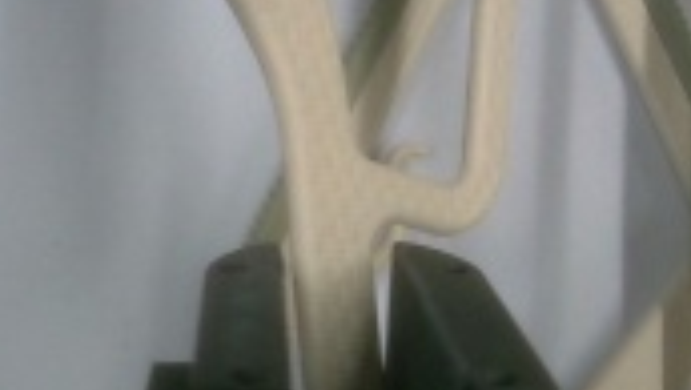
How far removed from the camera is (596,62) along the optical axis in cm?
16.7

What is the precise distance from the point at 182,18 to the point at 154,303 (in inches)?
2.08

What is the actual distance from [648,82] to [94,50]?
10.1cm

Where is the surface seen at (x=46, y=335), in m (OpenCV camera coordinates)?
(-0.052, 0.025, 0.147)

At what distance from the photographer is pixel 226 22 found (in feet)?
0.532

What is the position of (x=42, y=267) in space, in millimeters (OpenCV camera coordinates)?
(-54, 13, 150)

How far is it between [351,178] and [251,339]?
19 mm

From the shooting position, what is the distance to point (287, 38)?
0.086 m

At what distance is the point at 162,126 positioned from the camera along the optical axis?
15.7 cm

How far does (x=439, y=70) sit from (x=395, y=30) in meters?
0.012

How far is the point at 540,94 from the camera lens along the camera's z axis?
0.165 metres

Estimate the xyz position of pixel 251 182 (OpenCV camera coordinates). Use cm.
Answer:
(-1.7, -0.2, 15.6)

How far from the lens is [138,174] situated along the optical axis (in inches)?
6.09

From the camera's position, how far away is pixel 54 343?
14.7 centimetres

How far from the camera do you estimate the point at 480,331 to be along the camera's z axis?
78 mm

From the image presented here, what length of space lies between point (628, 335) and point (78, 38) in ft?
0.368

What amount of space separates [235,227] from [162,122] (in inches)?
0.92

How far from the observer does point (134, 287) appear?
0.150 meters
